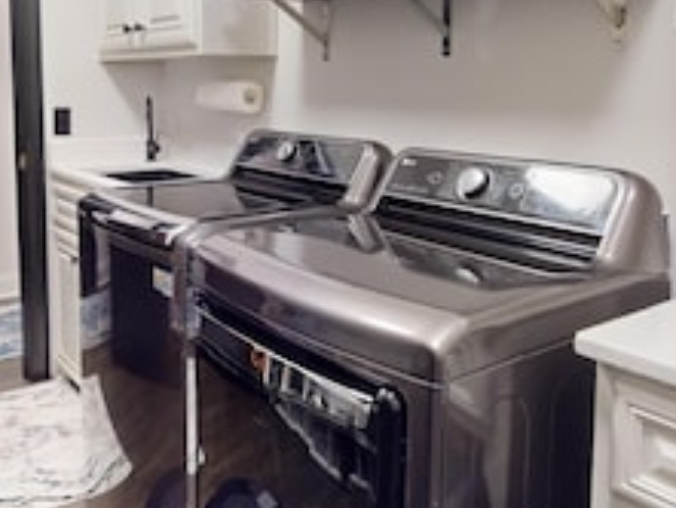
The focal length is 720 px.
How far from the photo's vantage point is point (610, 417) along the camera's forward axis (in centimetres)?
113

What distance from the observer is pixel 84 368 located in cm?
202

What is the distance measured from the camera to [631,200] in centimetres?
139

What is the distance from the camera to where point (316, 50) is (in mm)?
2239

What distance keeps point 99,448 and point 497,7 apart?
1558 millimetres

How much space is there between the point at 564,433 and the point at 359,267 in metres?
0.41

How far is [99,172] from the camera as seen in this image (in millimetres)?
2798

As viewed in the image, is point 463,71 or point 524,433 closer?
point 524,433

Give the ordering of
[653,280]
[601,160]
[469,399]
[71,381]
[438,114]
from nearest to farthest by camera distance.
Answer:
[469,399], [653,280], [601,160], [438,114], [71,381]

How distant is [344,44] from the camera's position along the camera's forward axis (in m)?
2.14

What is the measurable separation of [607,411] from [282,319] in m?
0.50

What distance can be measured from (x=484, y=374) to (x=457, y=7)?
1.10 m

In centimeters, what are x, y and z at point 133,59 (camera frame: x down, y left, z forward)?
(-84, 89, 292)

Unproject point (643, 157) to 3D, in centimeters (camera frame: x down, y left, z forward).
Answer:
(-21, -62, 156)

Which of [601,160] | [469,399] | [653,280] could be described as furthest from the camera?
[601,160]

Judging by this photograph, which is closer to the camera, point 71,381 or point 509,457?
point 509,457

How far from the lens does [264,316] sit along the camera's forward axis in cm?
126

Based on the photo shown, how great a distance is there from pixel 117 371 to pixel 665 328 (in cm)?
125

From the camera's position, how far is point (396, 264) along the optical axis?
135 cm

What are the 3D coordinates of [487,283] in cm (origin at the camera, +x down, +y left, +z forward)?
(4, -24, 127)

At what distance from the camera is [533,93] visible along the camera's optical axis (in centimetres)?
172

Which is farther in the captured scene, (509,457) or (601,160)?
(601,160)

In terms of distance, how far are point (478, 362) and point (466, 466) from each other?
0.50 ft
